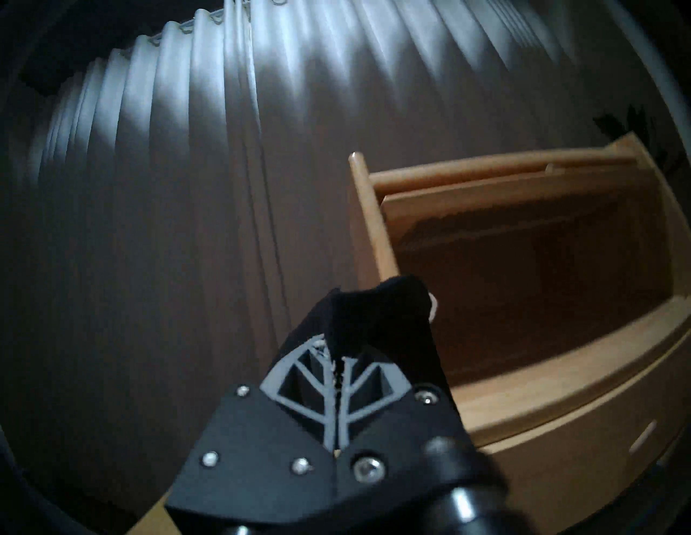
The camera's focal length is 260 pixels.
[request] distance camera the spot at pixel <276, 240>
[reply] 43.6 inches
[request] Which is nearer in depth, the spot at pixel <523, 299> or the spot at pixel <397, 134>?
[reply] the spot at pixel <523, 299>
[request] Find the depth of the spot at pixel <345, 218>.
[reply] 44.3 inches
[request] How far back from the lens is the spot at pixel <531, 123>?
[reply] 44.9 inches
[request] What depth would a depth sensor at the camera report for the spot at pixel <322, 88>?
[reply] 47.8 inches
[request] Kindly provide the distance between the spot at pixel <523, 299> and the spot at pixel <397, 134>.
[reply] 37.8 inches
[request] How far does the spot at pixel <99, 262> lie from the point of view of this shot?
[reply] 43.2 inches
